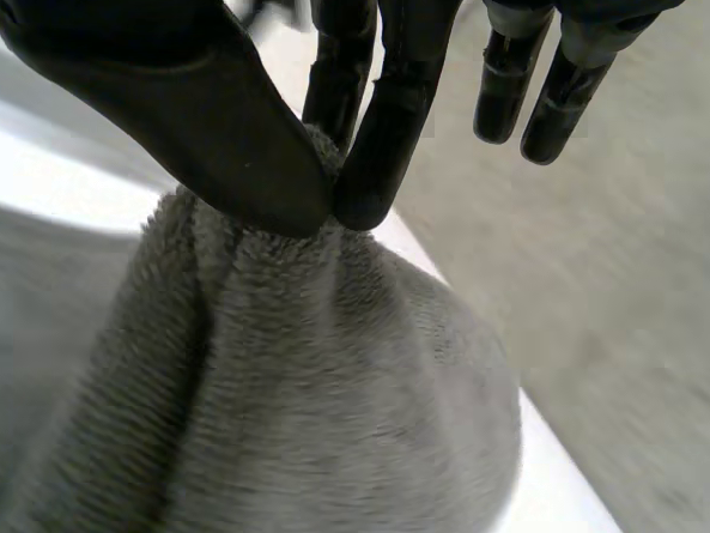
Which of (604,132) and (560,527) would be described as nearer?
(560,527)

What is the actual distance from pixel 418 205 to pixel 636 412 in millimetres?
450

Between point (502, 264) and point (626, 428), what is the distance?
0.269m

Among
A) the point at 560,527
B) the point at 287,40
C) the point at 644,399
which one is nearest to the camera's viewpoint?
the point at 560,527

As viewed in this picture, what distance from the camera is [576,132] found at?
0.683 metres

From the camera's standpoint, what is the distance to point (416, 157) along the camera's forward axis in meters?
0.856

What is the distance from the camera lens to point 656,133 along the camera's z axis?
617mm

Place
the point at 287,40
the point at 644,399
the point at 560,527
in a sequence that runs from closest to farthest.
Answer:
the point at 560,527
the point at 644,399
the point at 287,40

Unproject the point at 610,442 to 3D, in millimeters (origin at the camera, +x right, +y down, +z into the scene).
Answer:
(314, 217, 576)

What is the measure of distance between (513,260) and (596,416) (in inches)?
9.35

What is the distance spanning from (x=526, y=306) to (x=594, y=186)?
0.191m

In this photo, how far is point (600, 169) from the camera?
0.653 metres

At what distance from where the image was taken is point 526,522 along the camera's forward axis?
41.0 centimetres

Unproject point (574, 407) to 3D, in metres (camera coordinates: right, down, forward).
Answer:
(0.285, 0.184, 0.610)

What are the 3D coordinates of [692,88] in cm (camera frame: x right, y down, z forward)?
(43.5, -23.0, 60.3)

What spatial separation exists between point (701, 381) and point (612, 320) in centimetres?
11.3

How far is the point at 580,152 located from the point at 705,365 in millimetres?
320

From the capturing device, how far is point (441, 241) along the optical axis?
786mm

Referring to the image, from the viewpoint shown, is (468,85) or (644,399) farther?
(468,85)

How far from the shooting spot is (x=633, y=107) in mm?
643

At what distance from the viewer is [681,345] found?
55.2cm

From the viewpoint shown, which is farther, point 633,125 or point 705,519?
point 633,125

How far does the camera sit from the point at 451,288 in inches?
29.65
